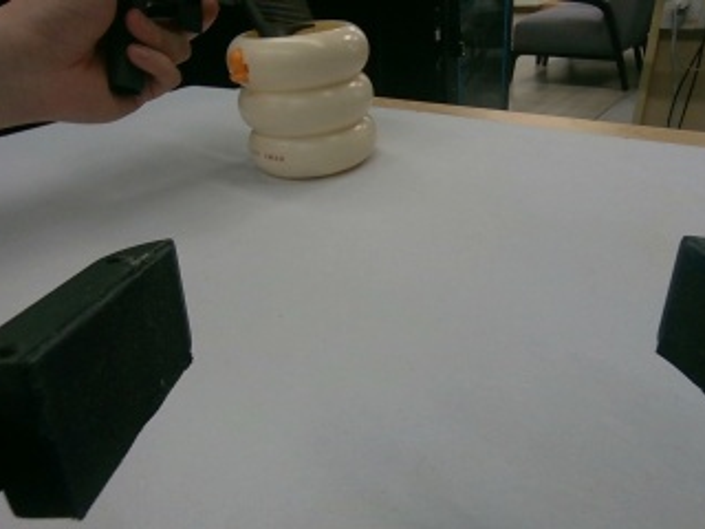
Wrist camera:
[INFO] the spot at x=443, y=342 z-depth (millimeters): 201
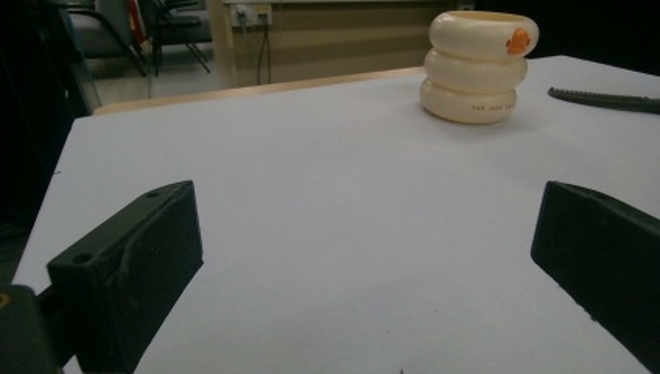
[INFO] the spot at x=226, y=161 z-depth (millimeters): 280
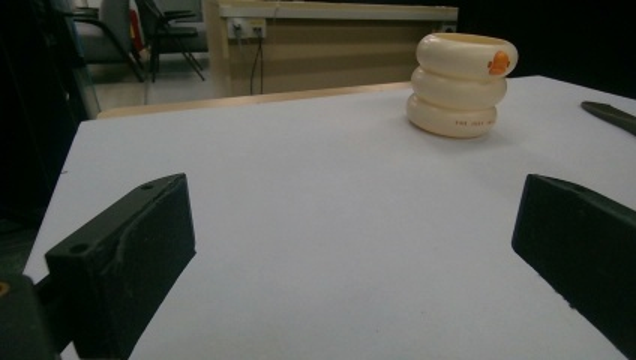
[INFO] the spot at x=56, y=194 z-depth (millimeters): 238
